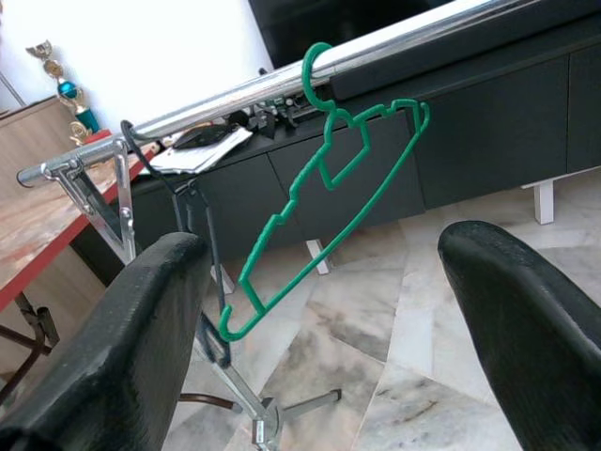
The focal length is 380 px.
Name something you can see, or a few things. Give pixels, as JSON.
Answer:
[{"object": "green hanger", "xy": [319, 197]}]

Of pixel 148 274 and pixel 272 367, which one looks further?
pixel 272 367

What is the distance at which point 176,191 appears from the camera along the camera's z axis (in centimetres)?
47.4

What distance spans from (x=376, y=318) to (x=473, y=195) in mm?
450

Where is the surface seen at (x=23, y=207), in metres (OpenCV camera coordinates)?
(-0.591, -0.043, 0.807)

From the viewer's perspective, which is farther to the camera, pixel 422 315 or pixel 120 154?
pixel 422 315

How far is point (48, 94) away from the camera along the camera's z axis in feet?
4.614

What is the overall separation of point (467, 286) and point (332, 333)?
112.1 cm

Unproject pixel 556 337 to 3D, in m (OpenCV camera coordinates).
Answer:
(0.041, 0.018, 0.063)

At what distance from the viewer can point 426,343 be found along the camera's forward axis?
3.351ft

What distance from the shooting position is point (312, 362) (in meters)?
1.106

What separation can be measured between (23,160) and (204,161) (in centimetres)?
63.5

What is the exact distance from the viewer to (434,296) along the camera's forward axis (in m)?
1.138

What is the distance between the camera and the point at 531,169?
1.009 meters

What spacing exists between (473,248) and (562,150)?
3.617 ft

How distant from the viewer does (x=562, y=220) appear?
1.188 m

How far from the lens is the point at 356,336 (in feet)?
3.687

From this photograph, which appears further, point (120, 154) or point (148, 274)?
point (120, 154)
